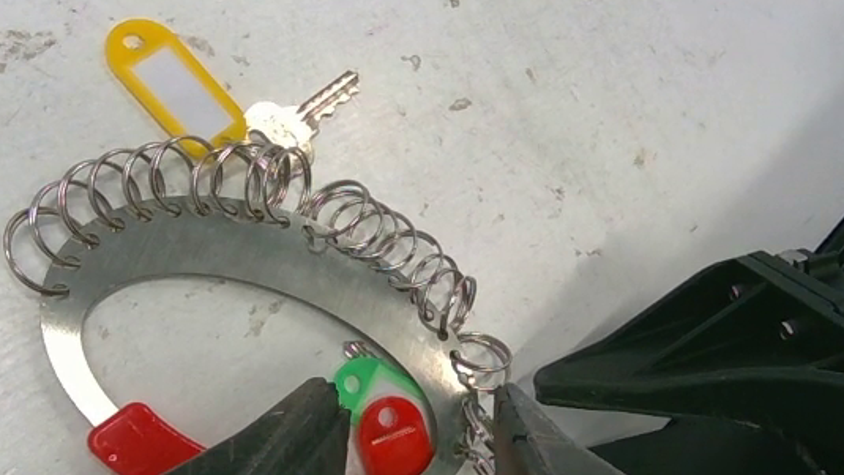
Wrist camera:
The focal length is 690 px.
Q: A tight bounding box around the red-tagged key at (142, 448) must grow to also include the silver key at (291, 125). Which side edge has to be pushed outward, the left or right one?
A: right
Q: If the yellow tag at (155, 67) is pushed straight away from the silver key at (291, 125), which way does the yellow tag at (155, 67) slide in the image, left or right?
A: left
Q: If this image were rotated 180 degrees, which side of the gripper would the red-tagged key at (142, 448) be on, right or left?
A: right
